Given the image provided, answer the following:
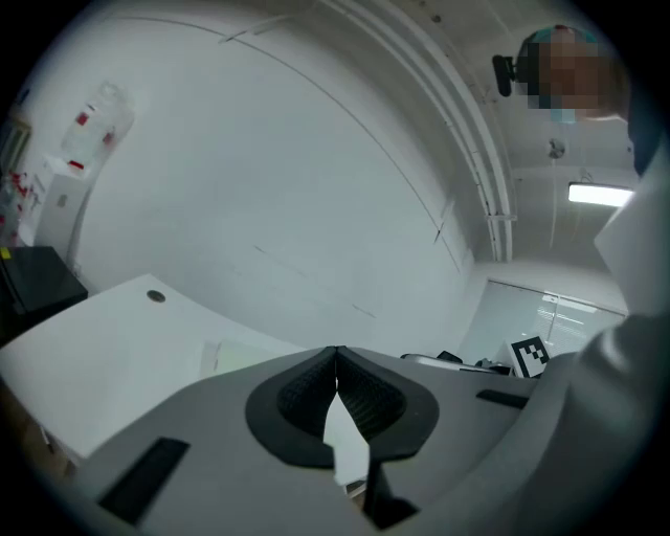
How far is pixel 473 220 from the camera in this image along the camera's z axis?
1830 millimetres

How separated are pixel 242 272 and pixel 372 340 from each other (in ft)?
3.52

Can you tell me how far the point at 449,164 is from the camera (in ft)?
4.69

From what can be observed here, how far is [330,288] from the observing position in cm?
96.3

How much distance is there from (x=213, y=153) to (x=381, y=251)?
1166 millimetres

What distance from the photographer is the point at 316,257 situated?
0.89 metres

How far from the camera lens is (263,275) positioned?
77.6cm

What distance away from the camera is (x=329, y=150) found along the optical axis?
0.81 m

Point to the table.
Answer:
[115, 355]

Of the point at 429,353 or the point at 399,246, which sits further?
the point at 429,353

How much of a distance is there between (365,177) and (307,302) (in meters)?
0.88

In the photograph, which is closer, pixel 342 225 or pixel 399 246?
pixel 342 225

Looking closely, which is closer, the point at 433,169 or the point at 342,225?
the point at 342,225

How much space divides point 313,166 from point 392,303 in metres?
1.13

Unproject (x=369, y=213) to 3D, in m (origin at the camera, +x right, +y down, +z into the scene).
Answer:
(0.236, -0.368, 1.005)

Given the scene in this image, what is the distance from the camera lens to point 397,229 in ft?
3.75

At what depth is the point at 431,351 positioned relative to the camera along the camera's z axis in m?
1.77

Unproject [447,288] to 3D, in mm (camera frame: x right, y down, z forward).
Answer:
(1376, 244, 1665)
